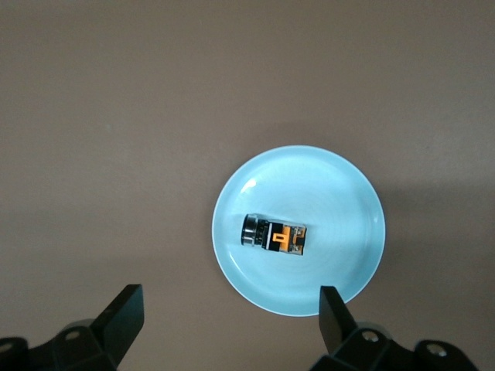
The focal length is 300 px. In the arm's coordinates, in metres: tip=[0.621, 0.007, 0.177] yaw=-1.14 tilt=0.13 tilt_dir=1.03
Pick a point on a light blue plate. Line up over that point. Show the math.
Light blue plate: pixel (308, 185)
Spot straight below the gripper: (253, 245)
Offset right in the picture ≈ 0.064 m
Offset up in the picture ≈ 0.067 m
Picture right, in the arm's axes = (cos(yaw), sin(yaw)) = (cos(-1.14), sin(-1.14)) = (0.418, -0.909)
Picture up, in the arm's axes = (-sin(yaw), cos(yaw)) = (0.909, 0.418)
Move = offset right × picture right + offset up × picture up = 0.064 × (0.418, -0.909) + 0.067 × (0.909, 0.418) = (0.088, -0.030) m
Target = tip + move = (0.621, 0.007) + (0.088, -0.030) = (0.709, -0.023) m
Length of the move = √(0.088² + (-0.030)²) = 0.093 m
Already lined up (within 0.02 m)? 0.093 ≥ 0.02, so no
